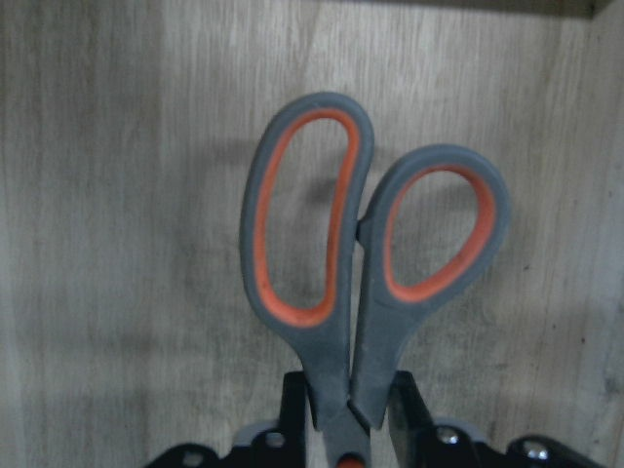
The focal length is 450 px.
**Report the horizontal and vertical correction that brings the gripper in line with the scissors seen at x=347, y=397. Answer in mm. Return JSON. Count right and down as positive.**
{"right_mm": -1, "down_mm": -9}

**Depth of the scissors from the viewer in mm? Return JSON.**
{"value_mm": 142}

